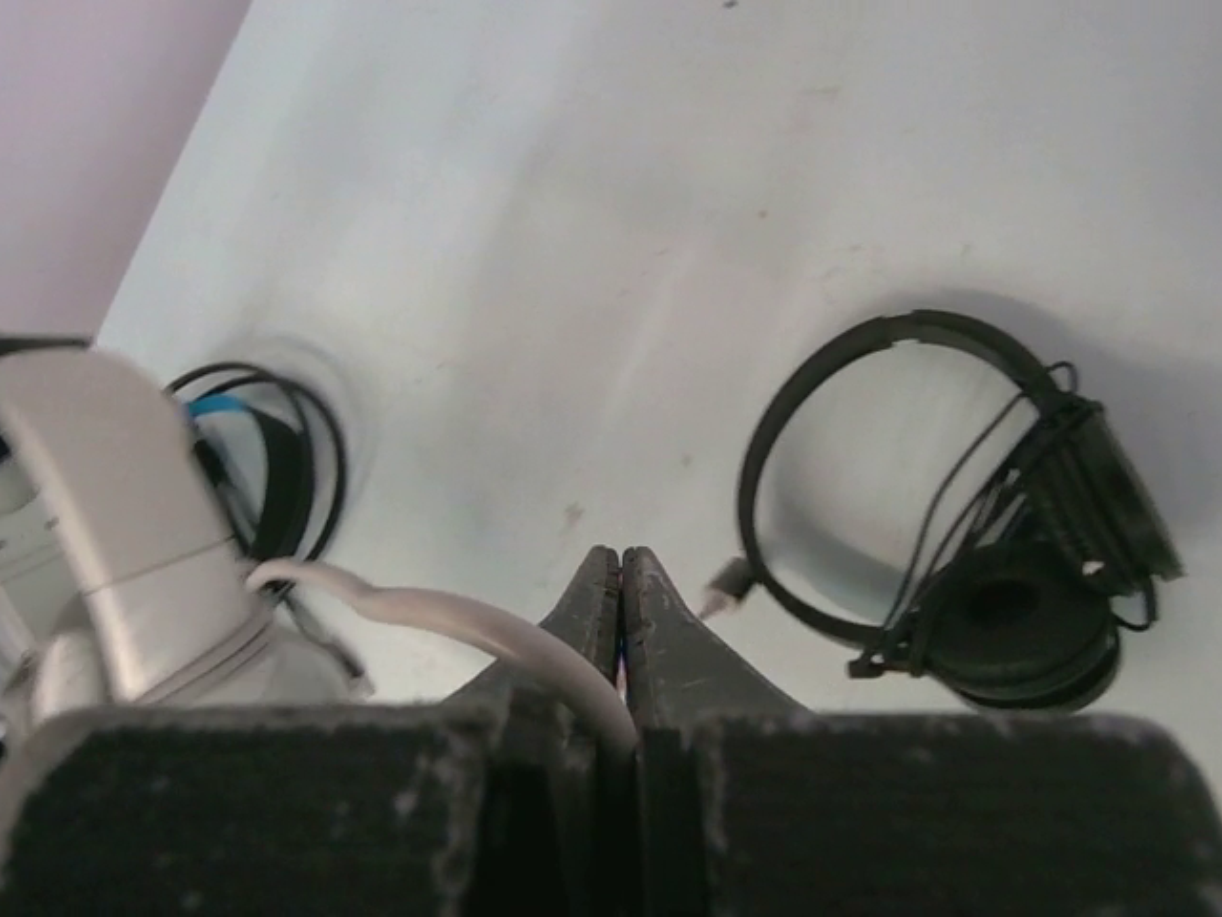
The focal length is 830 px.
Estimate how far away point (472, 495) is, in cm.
48.2
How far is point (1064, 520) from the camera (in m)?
0.282
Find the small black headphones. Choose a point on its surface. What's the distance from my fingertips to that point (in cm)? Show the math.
Where the fingertips would meet: pixel (619, 559), depth: about 14.9 cm
Small black headphones: pixel (1001, 625), depth: about 29.9 cm
Forward = object depth - fingertip depth = 29.9 - 14.9 = 15.0 cm
Right of the fingertips: about 13.9 cm
Down from the fingertips: about 4.3 cm
Straight-line distance = sqrt(forward^2 + right^2 + down^2) = sqrt(15.0^2 + 13.9^2 + 4.3^2) = 20.9 cm
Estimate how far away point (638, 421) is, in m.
0.441
